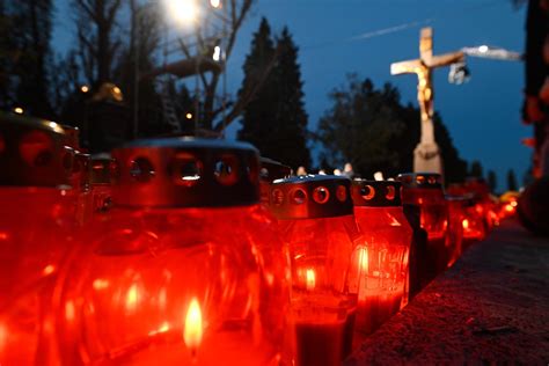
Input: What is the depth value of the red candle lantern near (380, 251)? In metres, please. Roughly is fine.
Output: 0.49 m
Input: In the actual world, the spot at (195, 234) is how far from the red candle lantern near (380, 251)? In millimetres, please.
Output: 254 mm
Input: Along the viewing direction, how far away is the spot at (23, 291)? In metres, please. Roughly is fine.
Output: 0.29 m
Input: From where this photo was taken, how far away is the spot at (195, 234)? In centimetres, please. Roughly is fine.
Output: 31 cm
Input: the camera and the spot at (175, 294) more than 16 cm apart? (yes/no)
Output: yes
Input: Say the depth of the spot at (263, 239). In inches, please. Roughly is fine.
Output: 12 in
